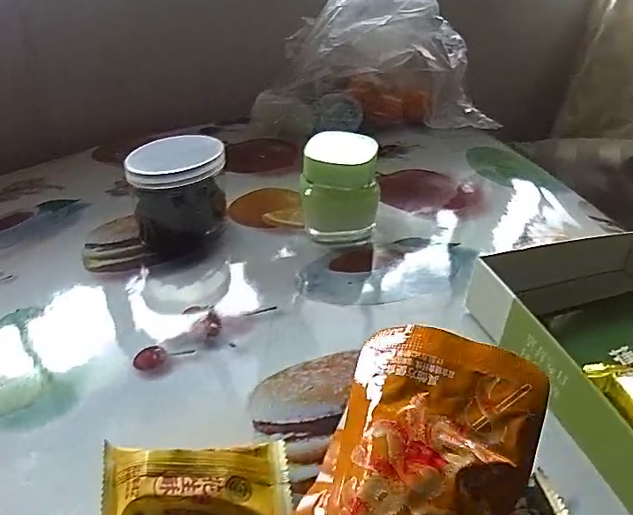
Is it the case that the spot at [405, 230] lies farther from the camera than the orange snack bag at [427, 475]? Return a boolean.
true

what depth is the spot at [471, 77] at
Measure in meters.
0.710 meters

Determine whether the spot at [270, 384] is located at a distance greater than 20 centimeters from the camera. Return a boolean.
true

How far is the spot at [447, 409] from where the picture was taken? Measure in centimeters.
12.6 centimeters

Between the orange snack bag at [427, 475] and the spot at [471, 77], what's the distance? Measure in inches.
27.4 inches

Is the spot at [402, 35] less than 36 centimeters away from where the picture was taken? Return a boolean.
false

